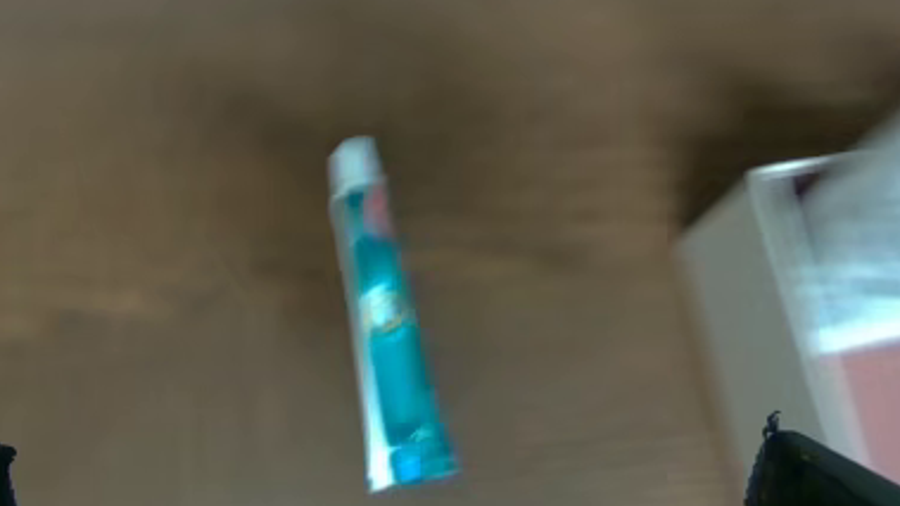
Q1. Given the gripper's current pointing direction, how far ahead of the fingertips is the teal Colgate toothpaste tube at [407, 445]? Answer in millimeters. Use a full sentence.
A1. The forward offset of the teal Colgate toothpaste tube from the gripper's fingertips along the gripper's axis is 166 mm.

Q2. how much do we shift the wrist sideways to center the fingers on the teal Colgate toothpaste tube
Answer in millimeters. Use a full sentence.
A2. The lateral move that lines the hand up with the teal Colgate toothpaste tube is 16 mm right.

